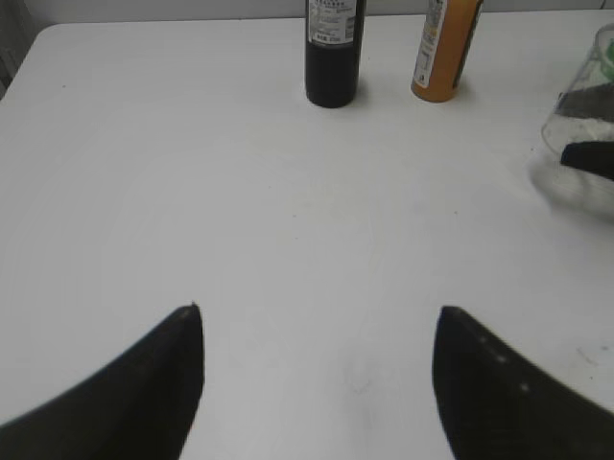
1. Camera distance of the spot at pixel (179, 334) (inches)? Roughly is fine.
4 inches
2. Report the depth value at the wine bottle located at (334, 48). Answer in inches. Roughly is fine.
18 inches
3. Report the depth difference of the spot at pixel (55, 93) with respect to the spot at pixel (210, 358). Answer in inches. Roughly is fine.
8 inches
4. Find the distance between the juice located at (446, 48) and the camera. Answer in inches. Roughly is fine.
19 inches
